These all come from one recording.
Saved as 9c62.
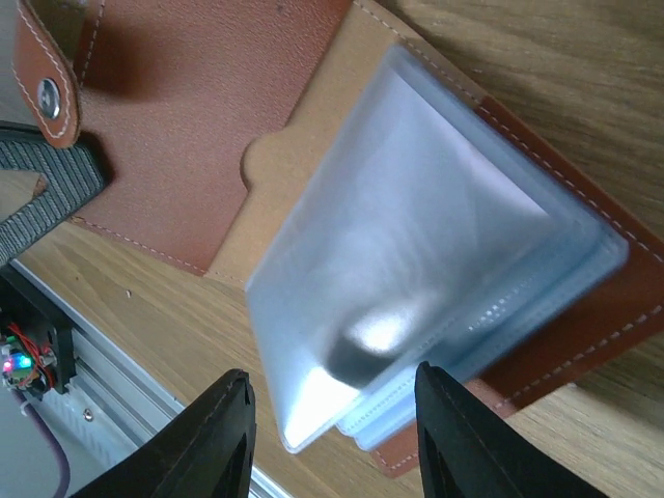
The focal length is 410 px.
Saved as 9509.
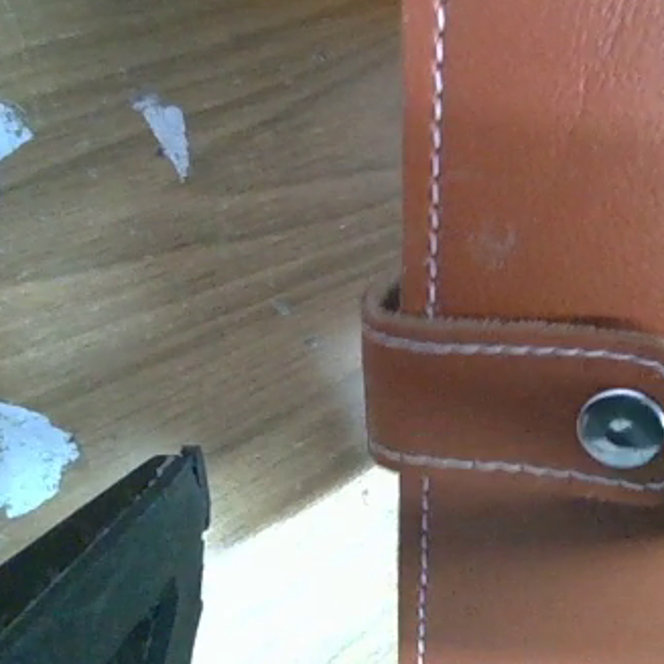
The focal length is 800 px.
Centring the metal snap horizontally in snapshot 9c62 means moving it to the right.
